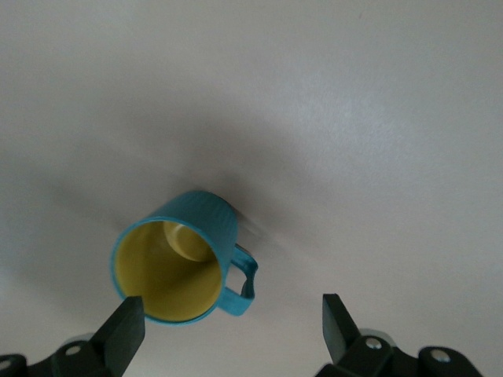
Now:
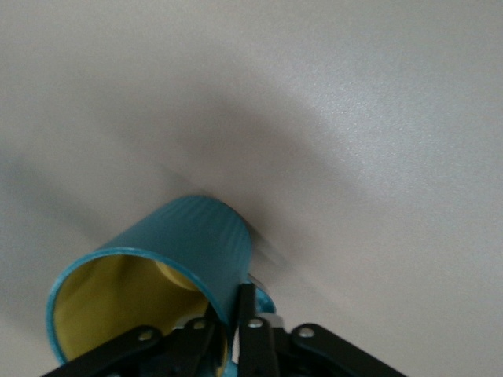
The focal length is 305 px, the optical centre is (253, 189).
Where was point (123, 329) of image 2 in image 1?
[152, 284]
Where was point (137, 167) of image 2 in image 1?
[150, 173]
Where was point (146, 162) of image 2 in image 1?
[156, 169]
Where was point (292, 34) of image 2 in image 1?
[251, 74]
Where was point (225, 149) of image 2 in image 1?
[212, 155]
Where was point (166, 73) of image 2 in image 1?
[166, 105]
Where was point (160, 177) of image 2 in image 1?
[167, 179]
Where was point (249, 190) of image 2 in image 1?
[232, 183]
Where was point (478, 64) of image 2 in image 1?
[374, 85]
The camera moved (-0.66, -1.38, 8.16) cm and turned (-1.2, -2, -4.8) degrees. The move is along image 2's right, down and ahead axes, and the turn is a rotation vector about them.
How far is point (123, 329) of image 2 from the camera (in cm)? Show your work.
Same point in image 1: (152, 284)
Lens distortion: small
Corrected for the turn = (152, 284) rotated by (1.2, 2, 4.8) degrees = (157, 268)
Disparity in y = 268 - 329 = -61 px
Pixels from centre = 268 - 189 = 79 px
Depth = (focal length · move down - pixels from centre · move ahead) / disparity = (305 · (-1.38) - 79 · 8.16) / (-61) = (-420.9 - 644.64) / (-61) = -1065.54 / (-61) = 17.5 cm
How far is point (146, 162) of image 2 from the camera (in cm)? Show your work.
Same point in image 1: (156, 169)
Lens distortion: small
Corrected for the turn = (156, 169) rotated by (1.2, 2, 4.8) degrees = (170, 155)
Disparity in x = 170 - 146 = 24 px
Pixels from centre = 170 - 253 = -83 px
Depth = (focal length · move right - pixels from centre · move ahead) / disparity = (305 · (-0.66) - (-83) · 8.16) / 24 = (-201.3 - (-677.28)) / 24 = 475.98 / 24 = 19.8 cm
